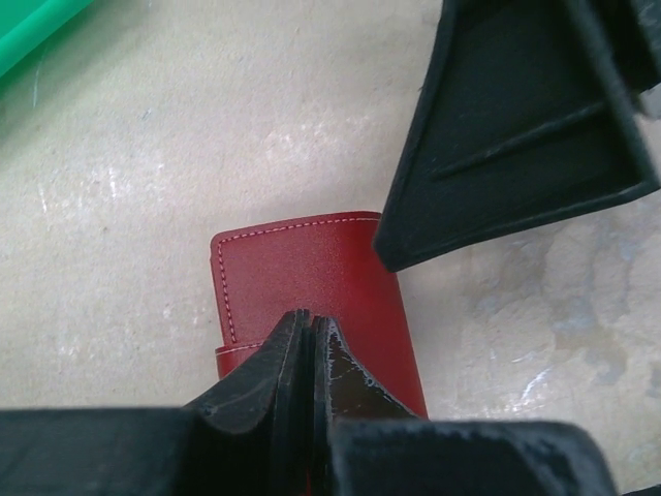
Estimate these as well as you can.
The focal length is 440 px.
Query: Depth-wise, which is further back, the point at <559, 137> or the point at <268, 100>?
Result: the point at <268, 100>
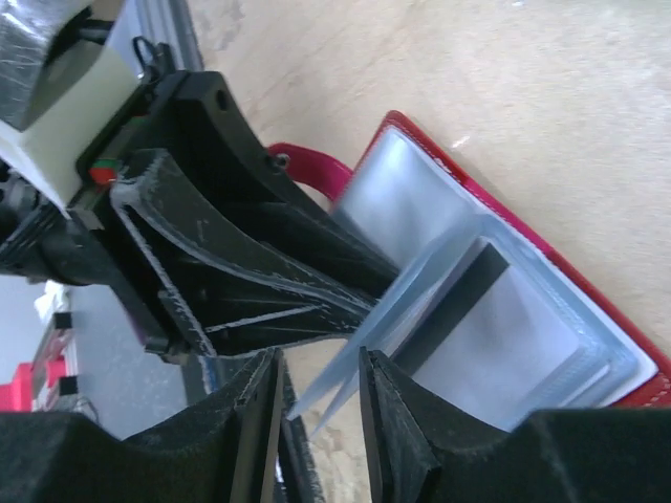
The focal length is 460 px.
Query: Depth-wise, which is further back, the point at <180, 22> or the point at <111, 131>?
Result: the point at <180, 22>
